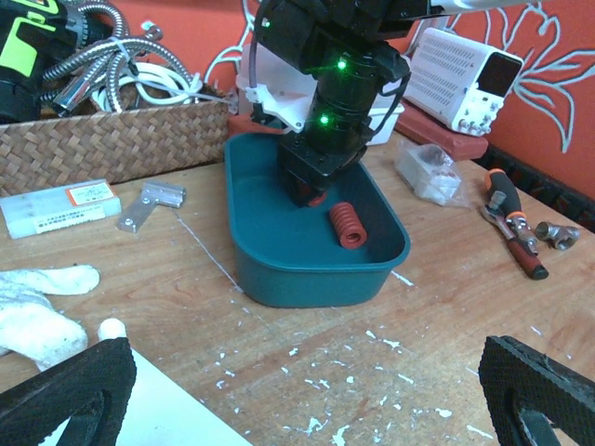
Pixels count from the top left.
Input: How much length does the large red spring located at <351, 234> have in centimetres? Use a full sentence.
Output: Based on the photo, the length of the large red spring located at <351, 234> is estimated at 5.6cm.
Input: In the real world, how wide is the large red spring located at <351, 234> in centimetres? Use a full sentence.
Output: The large red spring located at <351, 234> has a width of 2.9cm.
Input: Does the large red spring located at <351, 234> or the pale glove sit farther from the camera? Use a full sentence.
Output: Depth comparison of the large red spring located at <351, 234> and the pale glove: the farther is the large red spring.
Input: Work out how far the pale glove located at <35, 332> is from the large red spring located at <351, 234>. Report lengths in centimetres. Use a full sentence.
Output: The real-world distance between the pale glove located at <35, 332> and the large red spring located at <351, 234> is approximately 29.6cm.
